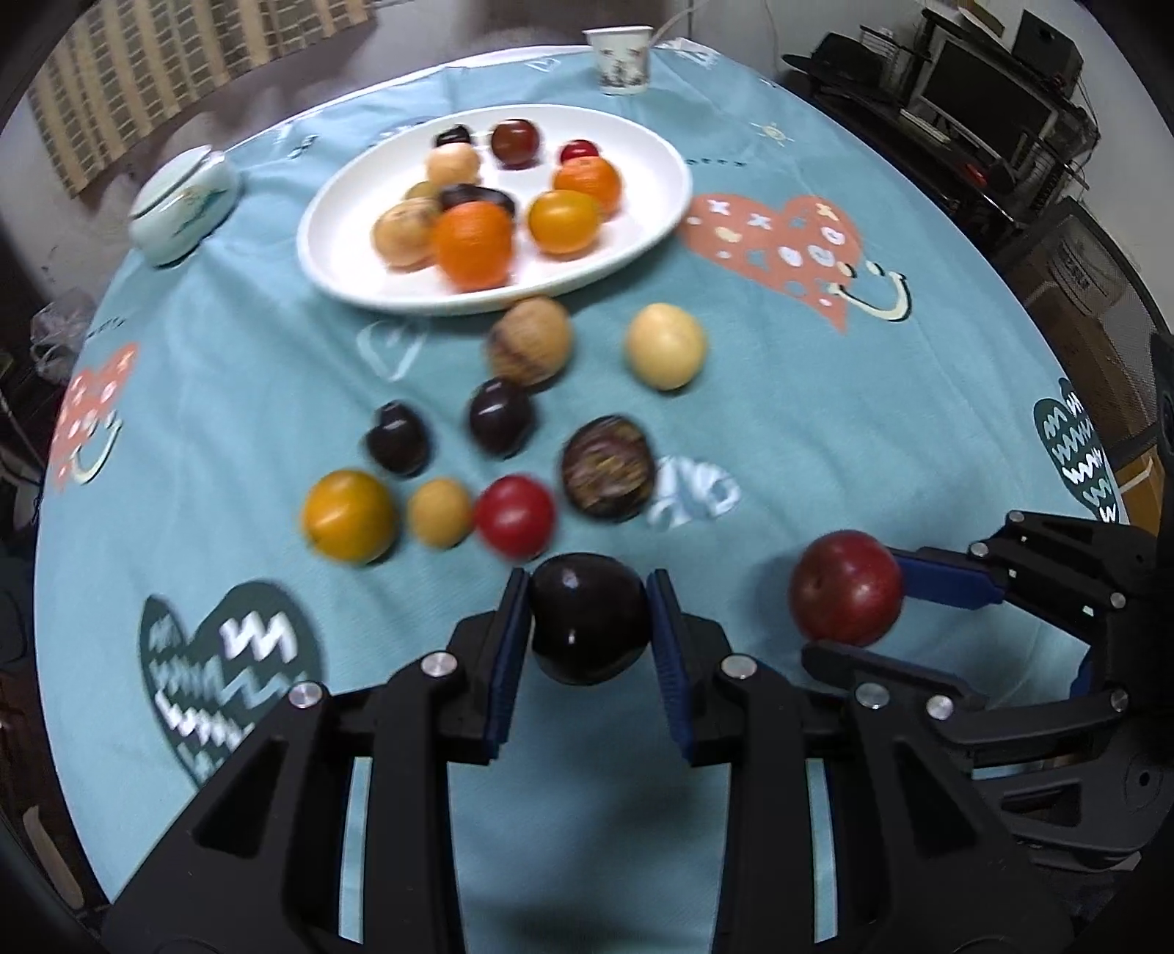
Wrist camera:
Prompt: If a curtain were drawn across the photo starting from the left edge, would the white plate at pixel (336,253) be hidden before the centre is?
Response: Yes.

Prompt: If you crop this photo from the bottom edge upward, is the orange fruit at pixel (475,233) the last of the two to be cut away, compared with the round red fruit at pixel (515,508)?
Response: Yes.

